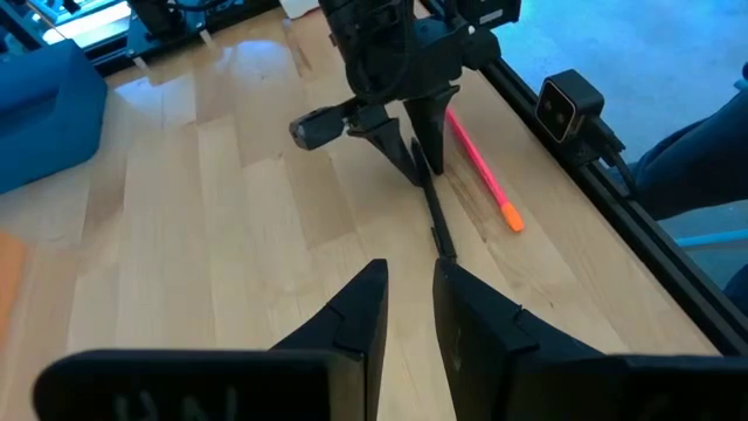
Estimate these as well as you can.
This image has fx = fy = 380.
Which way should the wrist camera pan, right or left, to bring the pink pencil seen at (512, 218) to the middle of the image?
Right
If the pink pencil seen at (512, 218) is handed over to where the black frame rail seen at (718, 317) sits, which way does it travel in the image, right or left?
Right
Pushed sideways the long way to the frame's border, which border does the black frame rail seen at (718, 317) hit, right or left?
Left
